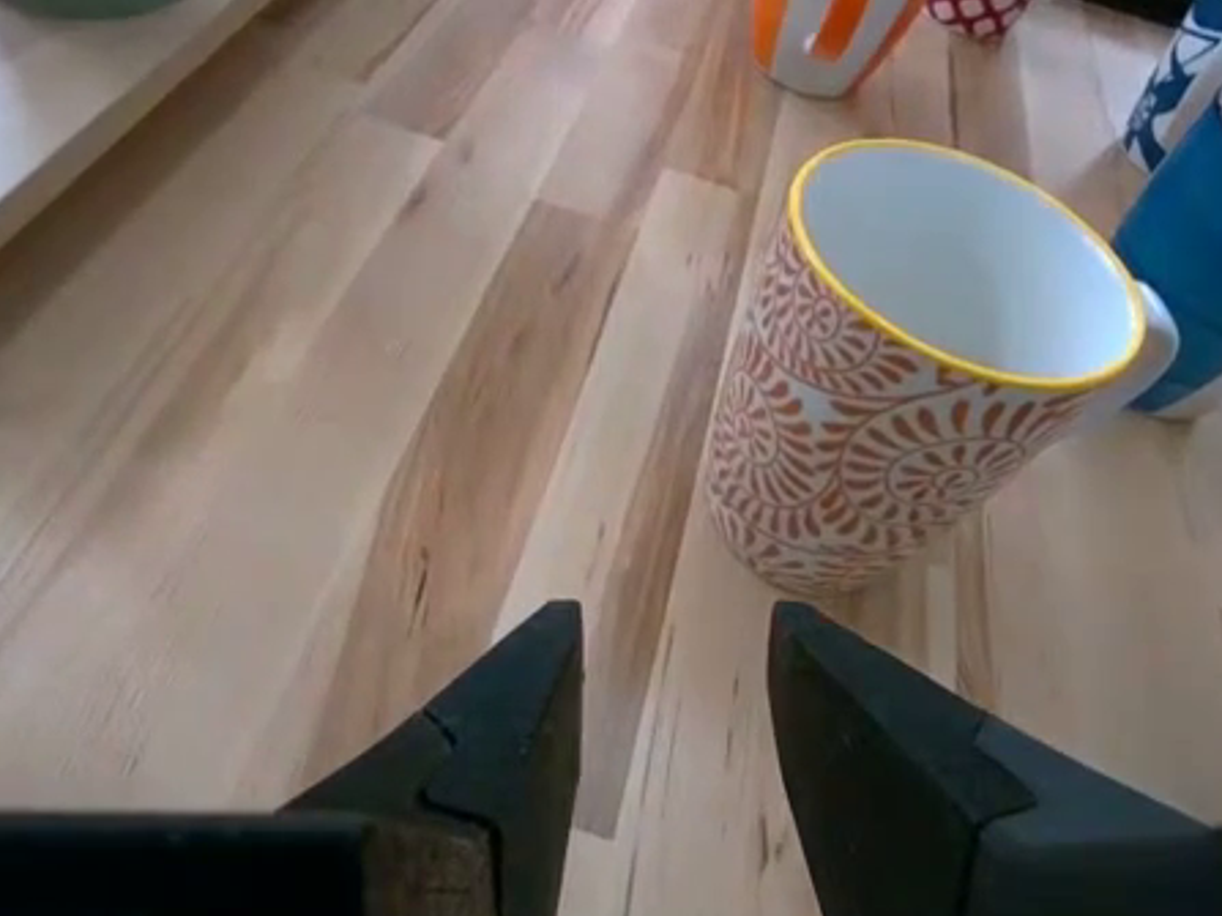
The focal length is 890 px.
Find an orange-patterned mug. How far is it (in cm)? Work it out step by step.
Pixel: (810, 58)
Endpoints: (753, 43), (892, 43)
Span in the image = 892 − 753 = 139 px
Actual span ≈ 6.7 cm
Depth = focal length × actual span / span in the image = 890 × 6.7 / 139 = 42.9 cm
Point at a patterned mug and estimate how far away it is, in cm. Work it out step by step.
Pixel: (999, 304)
Endpoints: (706, 465), (1069, 211)
Span in the image = √((1069 − 706)² + (465 − 211)²) = 443 px
Actual span ≈ 11.5 cm
Depth = focal length × actual span / span in the image = 890 × 11.5 / 443 = 23.1 cm
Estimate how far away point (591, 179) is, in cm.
36.9
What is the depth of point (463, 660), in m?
0.233
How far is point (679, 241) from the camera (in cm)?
35.5
